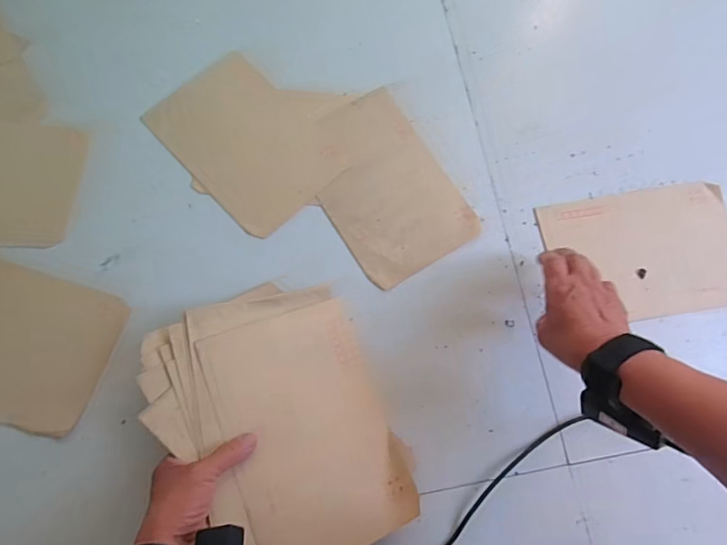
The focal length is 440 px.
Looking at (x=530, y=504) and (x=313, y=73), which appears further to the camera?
(x=313, y=73)

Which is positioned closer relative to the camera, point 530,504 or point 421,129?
point 530,504

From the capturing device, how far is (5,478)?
45.8 centimetres

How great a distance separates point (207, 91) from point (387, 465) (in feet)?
1.679

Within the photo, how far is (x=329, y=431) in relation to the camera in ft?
1.486

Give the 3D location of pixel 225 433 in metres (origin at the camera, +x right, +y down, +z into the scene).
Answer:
(-0.133, 0.156, 0.421)

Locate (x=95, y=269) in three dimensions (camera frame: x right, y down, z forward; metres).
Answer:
(-0.320, -0.004, 0.519)

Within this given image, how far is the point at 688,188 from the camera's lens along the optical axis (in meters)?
0.550

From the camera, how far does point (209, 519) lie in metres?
0.372

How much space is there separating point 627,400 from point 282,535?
31.5 cm

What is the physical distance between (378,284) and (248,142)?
25.0 centimetres

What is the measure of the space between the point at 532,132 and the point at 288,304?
38.5cm

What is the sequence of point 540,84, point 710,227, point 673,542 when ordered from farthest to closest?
point 540,84, point 710,227, point 673,542

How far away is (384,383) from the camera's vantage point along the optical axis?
0.483 metres

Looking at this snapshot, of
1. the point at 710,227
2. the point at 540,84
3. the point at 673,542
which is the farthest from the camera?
the point at 540,84

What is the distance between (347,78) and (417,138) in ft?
0.430

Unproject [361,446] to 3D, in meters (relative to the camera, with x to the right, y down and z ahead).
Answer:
(-0.002, 0.182, 0.455)

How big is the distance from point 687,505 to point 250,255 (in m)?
0.536

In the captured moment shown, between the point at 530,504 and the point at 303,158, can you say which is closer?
the point at 530,504

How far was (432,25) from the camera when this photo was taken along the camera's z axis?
620 millimetres

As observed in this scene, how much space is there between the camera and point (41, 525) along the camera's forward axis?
0.445 metres

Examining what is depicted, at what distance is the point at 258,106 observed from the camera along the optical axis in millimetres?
574

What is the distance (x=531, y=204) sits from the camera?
0.547m
